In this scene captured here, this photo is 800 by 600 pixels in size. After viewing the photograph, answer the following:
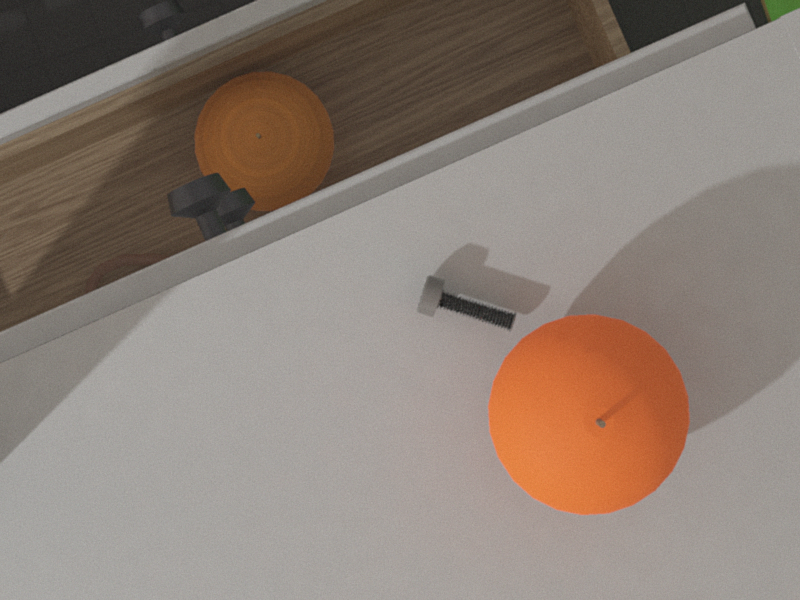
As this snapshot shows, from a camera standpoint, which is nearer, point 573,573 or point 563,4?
point 573,573

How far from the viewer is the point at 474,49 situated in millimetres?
1036

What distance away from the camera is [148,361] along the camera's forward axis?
66.6 centimetres

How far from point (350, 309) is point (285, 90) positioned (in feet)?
1.10

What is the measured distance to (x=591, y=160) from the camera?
2.182ft

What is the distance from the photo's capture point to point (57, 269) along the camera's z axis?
1.04 meters

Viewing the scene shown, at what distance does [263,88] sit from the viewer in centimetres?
97.2

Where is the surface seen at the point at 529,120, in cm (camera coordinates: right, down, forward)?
(5.1, -7.1, 68.0)

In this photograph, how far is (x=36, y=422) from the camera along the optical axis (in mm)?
666

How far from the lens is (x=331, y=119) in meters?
1.04

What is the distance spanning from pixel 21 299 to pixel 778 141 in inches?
20.94

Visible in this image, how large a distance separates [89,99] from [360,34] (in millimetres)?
185

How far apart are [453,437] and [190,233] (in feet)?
1.34

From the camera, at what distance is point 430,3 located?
1.04m

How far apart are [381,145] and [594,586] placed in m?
0.43

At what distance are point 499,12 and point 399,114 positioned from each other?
86mm

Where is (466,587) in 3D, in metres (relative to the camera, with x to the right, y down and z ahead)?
(0.026, 0.111, 0.667)

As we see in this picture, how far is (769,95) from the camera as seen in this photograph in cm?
66.5

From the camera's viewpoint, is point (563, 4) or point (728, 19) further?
point (563, 4)

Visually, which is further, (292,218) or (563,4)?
(563,4)

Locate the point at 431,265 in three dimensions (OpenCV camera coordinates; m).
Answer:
(0.012, -0.013, 0.666)
